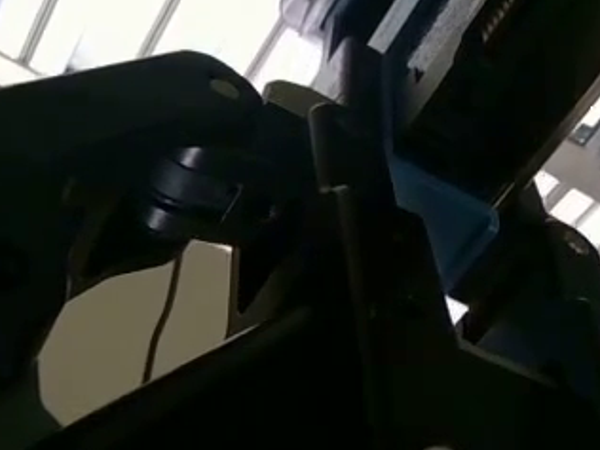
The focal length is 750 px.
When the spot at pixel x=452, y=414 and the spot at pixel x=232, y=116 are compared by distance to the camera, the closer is the spot at pixel x=452, y=414.
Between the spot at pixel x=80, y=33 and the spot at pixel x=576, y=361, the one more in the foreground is the spot at pixel x=576, y=361.
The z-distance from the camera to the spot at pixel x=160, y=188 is 103 millimeters.
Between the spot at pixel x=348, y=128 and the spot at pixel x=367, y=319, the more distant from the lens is the spot at pixel x=348, y=128.
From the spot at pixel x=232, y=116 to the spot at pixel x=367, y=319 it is 41 millimeters.
